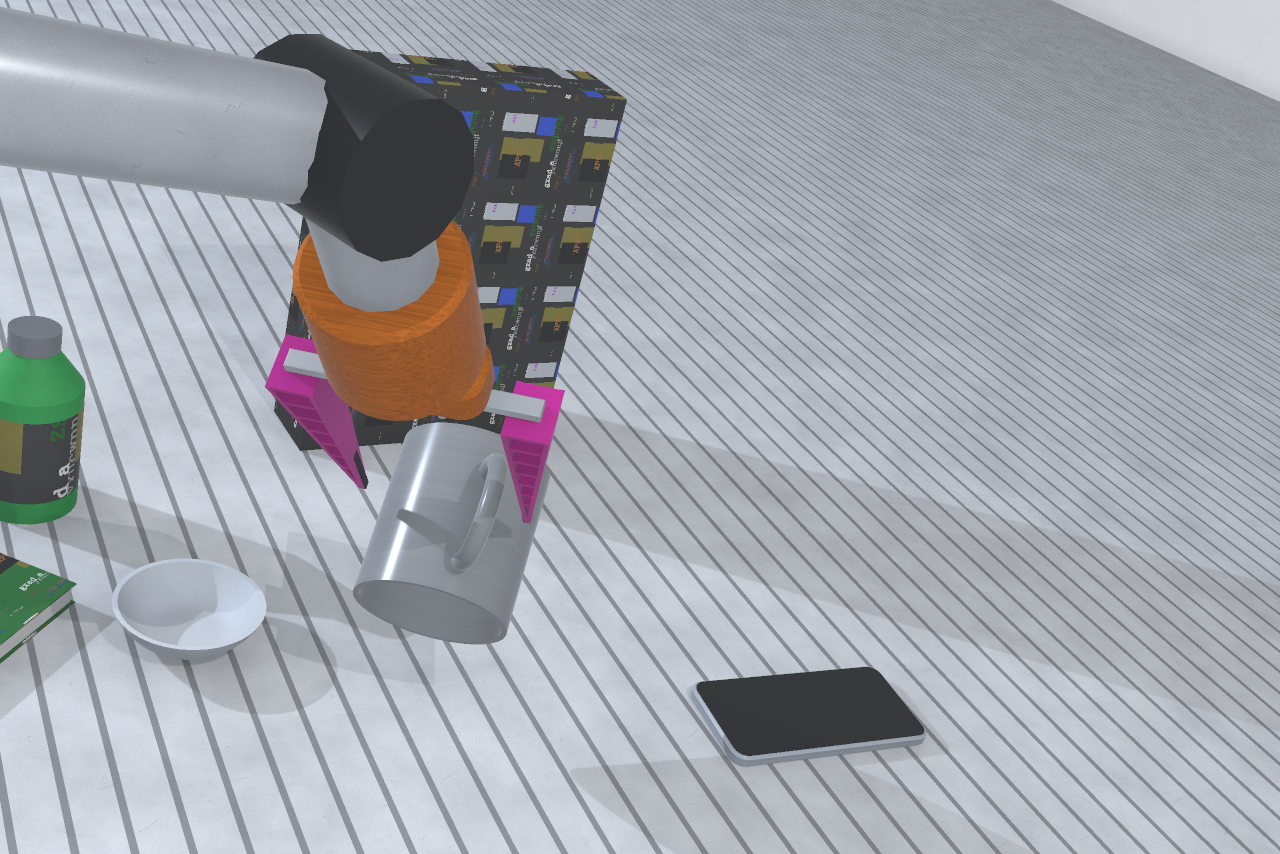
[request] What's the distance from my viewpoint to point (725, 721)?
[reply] I'd estimate 33.4 in.
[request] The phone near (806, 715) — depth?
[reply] 34.4 in.
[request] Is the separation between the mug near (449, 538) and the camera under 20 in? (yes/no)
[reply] no
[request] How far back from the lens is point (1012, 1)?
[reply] Estimated at 164.8 in.
